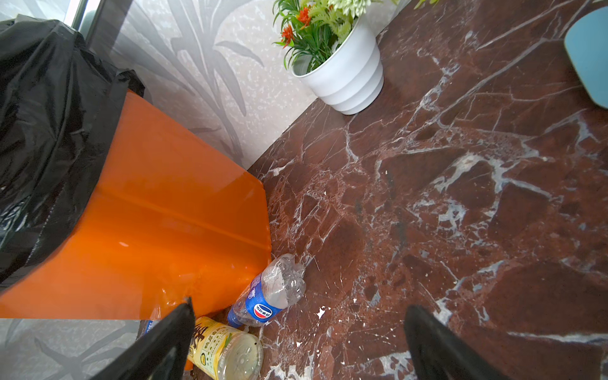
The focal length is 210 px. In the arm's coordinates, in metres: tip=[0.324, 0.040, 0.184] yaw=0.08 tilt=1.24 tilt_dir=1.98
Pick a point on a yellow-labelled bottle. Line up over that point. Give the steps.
Yellow-labelled bottle: pixel (224, 351)
Where the gripper would land: (422, 336)
Error right in the picture ~ -0.232 m
Error up in the picture ~ -0.005 m
Picture right, in the arm's axes = (cos(yaw), sin(yaw)) = (cos(0.08), sin(0.08)) = (0.997, 0.080)
Picture up, in the arm's axes = (-sin(yaw), cos(yaw)) = (-0.080, 0.997)
Move = error right * picture right + error up * picture up = -0.232 * (0.997, 0.080) + (-0.005) * (-0.080, 0.997) = (-0.231, -0.024) m
Goal = tip + move = (0.324, 0.040) + (-0.231, -0.024) = (0.093, 0.016) m
Length of the move = sqrt((-0.231)**2 + (-0.024)**2) = 0.232 m
Lined up already (within 0.02 m)? 0.232 >= 0.02, so no
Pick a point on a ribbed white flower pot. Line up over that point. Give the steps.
Ribbed white flower pot: pixel (347, 81)
Where the gripper would land: (422, 336)
Error right in the picture ~ 0.019 m, after correcting for the viewing angle (in raw pixels, the point is left of the landing spot)
Error up in the picture ~ 0.297 m
Picture right, in the arm's axes = (cos(yaw), sin(yaw)) = (cos(0.08), sin(0.08)) = (0.997, 0.080)
Picture up, in the arm's axes = (-sin(yaw), cos(yaw)) = (-0.080, 0.997)
Move = error right * picture right + error up * picture up = 0.019 * (0.997, 0.080) + 0.297 * (-0.080, 0.997) = (-0.005, 0.298) m
Goal = tip + move = (0.324, 0.040) + (-0.005, 0.298) = (0.319, 0.338) m
Length of the move = sqrt((-0.005)**2 + 0.298**2) = 0.298 m
Lined up already (within 0.02 m)? 0.298 >= 0.02, so no
